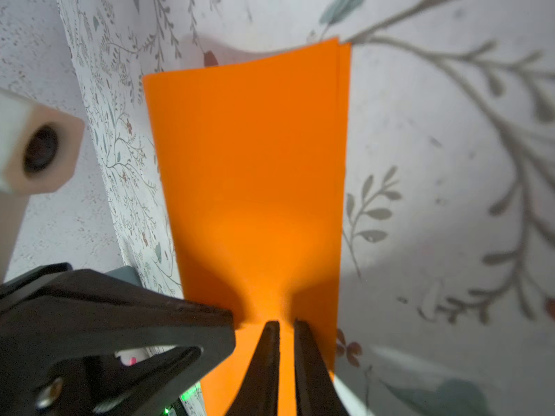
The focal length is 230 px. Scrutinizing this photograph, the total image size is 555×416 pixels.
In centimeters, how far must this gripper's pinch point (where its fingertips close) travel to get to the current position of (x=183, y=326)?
4.4

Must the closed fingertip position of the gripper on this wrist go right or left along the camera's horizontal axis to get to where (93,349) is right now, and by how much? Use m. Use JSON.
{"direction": "left", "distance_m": 0.069}

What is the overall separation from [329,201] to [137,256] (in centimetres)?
36.4

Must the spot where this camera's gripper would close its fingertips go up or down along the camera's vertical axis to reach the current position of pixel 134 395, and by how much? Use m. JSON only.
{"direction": "down", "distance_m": 0.028}

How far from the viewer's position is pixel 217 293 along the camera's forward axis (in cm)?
12.5

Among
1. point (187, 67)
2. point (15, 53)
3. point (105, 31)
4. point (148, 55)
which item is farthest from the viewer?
point (15, 53)

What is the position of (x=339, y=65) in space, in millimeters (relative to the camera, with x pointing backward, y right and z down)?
(-59, 16, -35)

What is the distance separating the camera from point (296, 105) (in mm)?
71

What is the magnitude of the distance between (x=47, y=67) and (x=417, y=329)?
0.606m

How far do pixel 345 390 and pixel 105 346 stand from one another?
8.9 centimetres

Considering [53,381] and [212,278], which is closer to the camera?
[53,381]

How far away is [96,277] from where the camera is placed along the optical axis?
0.115m

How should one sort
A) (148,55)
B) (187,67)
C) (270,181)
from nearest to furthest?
(270,181), (187,67), (148,55)

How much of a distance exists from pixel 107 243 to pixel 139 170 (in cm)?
39.7

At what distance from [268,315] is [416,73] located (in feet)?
0.331

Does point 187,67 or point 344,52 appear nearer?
point 344,52

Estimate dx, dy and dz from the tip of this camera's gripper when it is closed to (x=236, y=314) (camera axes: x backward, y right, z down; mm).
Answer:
(-27, -24, 3)

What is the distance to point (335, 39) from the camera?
58mm

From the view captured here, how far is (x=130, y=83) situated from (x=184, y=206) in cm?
13.5

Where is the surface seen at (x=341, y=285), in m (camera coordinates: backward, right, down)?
(-0.076, 0.021, 0.024)

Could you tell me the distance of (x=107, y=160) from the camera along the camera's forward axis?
357 mm

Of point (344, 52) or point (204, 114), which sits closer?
point (344, 52)

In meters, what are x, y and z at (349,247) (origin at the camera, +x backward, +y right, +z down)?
(-0.070, 0.022, 0.011)

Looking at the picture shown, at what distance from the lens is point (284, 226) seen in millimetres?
87

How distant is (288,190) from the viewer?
0.266ft

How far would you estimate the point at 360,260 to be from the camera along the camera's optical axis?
68mm

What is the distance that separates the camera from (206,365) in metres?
0.109
